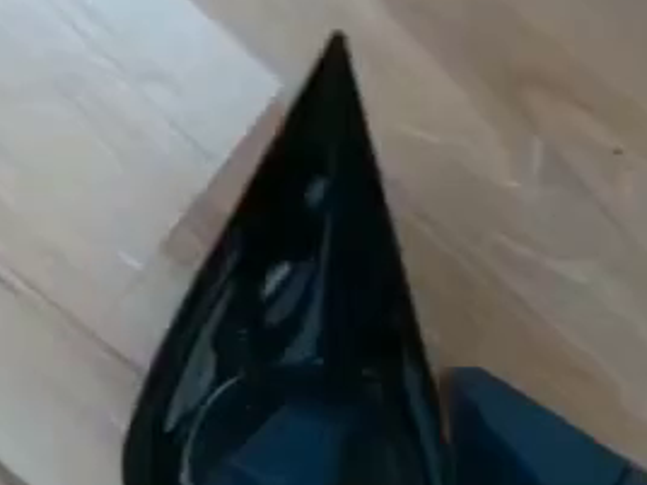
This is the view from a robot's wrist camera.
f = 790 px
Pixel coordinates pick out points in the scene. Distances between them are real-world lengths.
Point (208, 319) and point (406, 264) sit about 1 inch from each other.
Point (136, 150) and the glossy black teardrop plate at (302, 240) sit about 1 inch from each other.
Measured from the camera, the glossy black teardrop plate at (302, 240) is 4 inches away.
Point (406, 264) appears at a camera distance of 4 inches.
